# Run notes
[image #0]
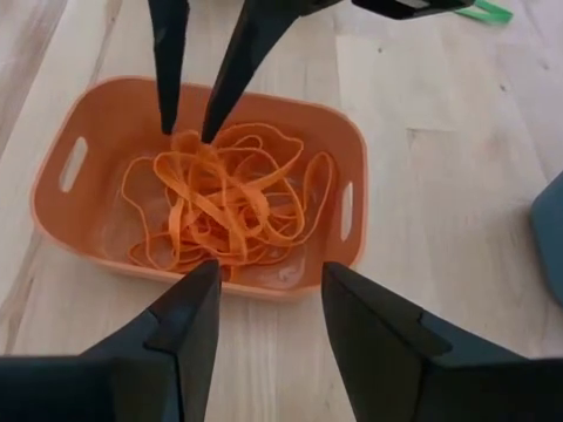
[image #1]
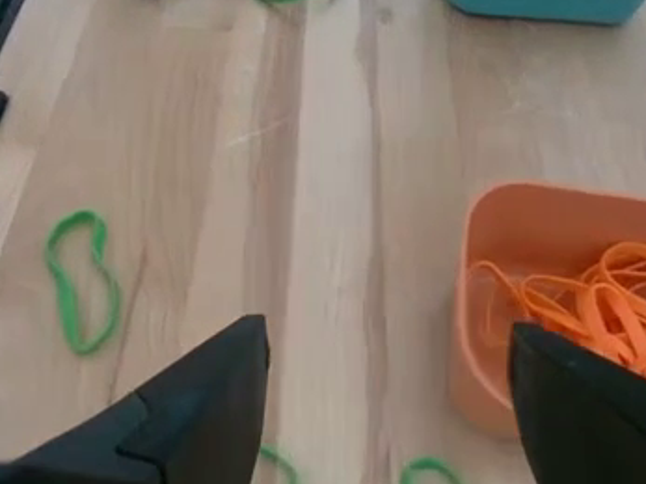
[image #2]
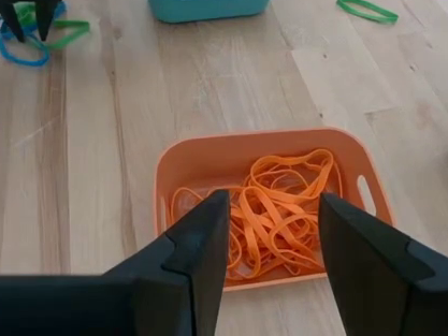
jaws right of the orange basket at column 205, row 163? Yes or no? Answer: yes
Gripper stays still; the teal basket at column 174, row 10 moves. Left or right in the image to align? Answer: right
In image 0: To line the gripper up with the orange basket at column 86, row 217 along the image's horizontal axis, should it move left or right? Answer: left
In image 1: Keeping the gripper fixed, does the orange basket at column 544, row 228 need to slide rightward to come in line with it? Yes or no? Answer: no
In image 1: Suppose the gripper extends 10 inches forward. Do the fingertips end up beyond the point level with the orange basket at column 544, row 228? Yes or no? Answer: yes
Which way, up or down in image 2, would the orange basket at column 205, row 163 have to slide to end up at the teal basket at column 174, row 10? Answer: up
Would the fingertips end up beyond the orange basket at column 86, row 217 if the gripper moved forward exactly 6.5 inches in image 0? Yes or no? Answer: yes
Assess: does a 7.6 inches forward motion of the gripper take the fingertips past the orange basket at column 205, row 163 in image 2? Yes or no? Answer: yes
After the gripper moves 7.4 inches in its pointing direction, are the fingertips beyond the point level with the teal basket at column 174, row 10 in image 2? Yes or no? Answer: no
